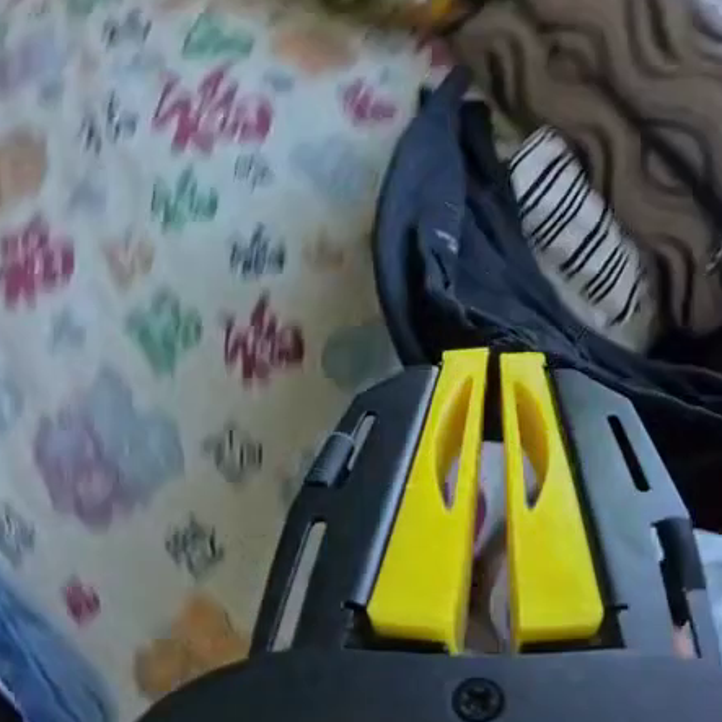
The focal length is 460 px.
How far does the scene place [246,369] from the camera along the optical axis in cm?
67.5

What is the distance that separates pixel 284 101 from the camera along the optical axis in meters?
0.87

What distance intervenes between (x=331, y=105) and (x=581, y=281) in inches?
25.63

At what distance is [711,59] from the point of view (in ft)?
2.23

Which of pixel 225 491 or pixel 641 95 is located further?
pixel 641 95

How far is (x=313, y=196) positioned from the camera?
81.0cm

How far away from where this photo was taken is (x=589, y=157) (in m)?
0.98

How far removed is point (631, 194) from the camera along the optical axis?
951mm

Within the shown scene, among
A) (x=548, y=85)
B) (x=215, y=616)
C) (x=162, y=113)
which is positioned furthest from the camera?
(x=548, y=85)

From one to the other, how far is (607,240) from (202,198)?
2.527 ft

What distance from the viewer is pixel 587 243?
79.8 centimetres

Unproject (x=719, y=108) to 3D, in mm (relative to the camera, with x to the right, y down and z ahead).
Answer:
(772, -585, 709)

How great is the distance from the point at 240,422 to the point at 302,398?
0.10 meters

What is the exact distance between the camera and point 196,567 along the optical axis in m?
0.57

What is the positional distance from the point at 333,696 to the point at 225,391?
2.073 ft

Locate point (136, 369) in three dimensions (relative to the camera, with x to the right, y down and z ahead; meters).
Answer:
(-0.323, 0.013, 0.630)

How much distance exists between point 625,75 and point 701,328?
0.69 meters

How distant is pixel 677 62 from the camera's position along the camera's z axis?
736mm

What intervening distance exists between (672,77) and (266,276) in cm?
99.4

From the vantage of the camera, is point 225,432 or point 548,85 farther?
point 548,85

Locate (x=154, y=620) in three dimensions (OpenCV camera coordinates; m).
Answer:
(-0.288, 0.329, 0.530)

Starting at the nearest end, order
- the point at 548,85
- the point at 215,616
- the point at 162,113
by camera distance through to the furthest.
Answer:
the point at 215,616 < the point at 162,113 < the point at 548,85
